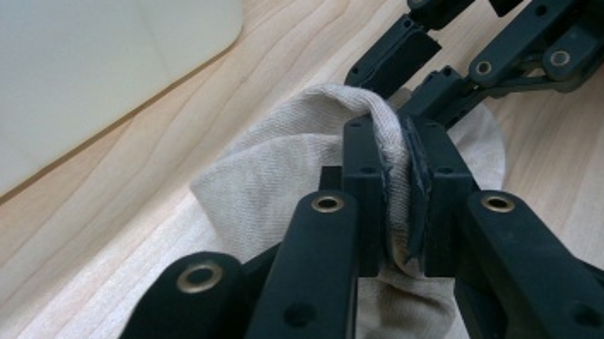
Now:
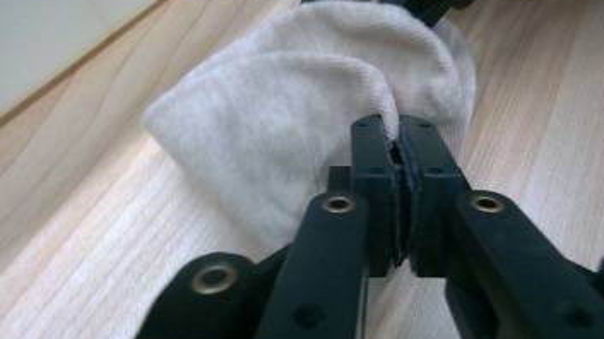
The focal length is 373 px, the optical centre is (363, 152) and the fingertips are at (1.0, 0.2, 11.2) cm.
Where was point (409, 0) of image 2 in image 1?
[450, 88]
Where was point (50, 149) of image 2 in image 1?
[104, 187]
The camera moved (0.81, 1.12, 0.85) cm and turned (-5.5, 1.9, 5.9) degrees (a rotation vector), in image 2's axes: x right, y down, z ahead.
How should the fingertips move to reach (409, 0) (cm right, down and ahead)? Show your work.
Match in image 1: (450, 88)
Lens distortion: small
Without the rotation = (450, 88) rotated by (5.5, -1.9, -5.9) degrees = (430, 43)
Shift in y = 43 - 0 = 43 px
Pixels from centre = 43 - 152 = -109 px
Depth = (focal length × move down - pixels from centre × move ahead) / shift = (373 × 1.12 - (-109) × 0.85) / 43 = (417.76 - (-92.65)) / 43 = 510.41 / 43 = 11.9 cm
Right of the camera = (x - centre x) × depth / focal length = (409 - 363) × 11.9 / 373 = 1.5 cm
Down from the camera = (y - centre y) × depth / focal length = (0 - 152) × 11.9 / 373 = -4.8 cm
From the fingertips = (right, down, depth) - fingertips = (1.5, -4.8, 11.9) - (1.0, 0.2, 11.2) = (0.5, -5.0, 0.7) cm
If I closed now, would that point be between the fingertips? no
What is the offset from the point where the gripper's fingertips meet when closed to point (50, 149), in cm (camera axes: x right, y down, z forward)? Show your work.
Match in image 1: (104, 187)
Lens distortion: small
Without the rotation = (104, 187) rotated by (5.5, -1.9, -5.9) degrees = (91, 179)
Shift in x = 91 - 50 = 41 px
Pixels from centre = 91 - 363 = -272 px
Depth = (focal length × move right - pixels from centre × move ahead) / shift = (373 × 0.81 - (-272) × 0.85) / 41 = (302.13 - (-231.2)) / 41 = 533.33 / 41 = 13.0 cm
Right of the camera = (x - centre x) × depth / focal length = (50 - 363) × 13.0 / 373 = -10.9 cm
Down from the camera = (y - centre y) × depth / focal length = (149 - 152) × 13.0 / 373 = -0.1 cm
From the fingertips = (right, down, depth) - fingertips = (-10.9, -0.1, 13.0) - (1.0, 0.2, 11.2) = (-11.9, -0.3, 1.8) cm
If I closed now, would that point be between the fingertips? no
